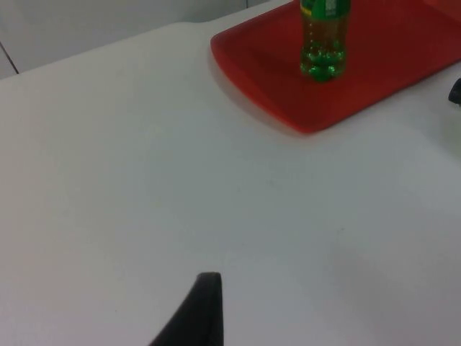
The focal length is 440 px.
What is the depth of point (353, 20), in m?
0.691
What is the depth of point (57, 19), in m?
0.665
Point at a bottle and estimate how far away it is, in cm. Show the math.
Position in the image: (324, 16)
Edges: (303, 40), (345, 40)
Size in the image = 345 - 303 = 42 px
Actual size ≈ 5.3 cm
Depth = focal length · actual size / size in the image = 440 · 5.3 / 42 = 55.5 cm
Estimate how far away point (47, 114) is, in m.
0.629
